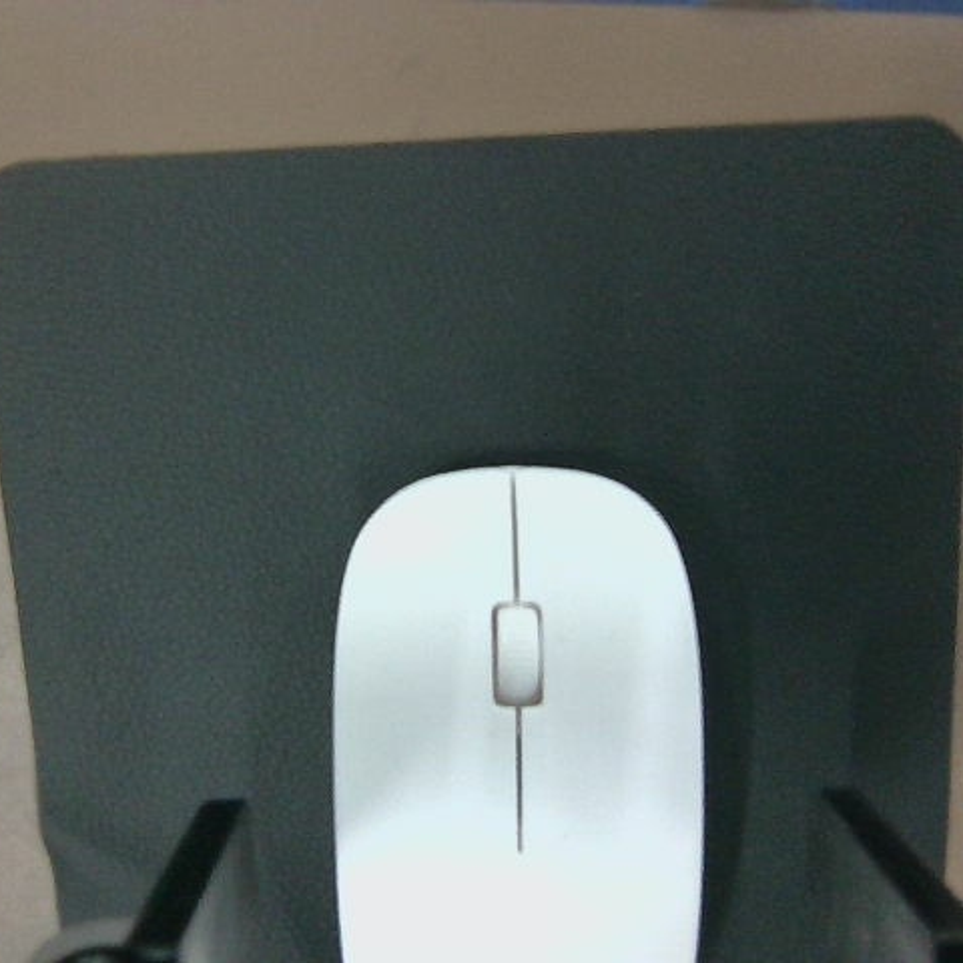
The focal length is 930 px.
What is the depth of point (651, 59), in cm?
14.9
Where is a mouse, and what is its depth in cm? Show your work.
Position in the image: (516, 703)
Edges: (334, 714), (701, 714)
Size in pixels = 701 − 334 = 367 px
True size ≈ 5.7 cm
Distance = focal length × true size / size in pixels = 930 × 5.7 / 367 = 14.4 cm
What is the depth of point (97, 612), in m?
0.164
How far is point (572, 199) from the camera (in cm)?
15.2
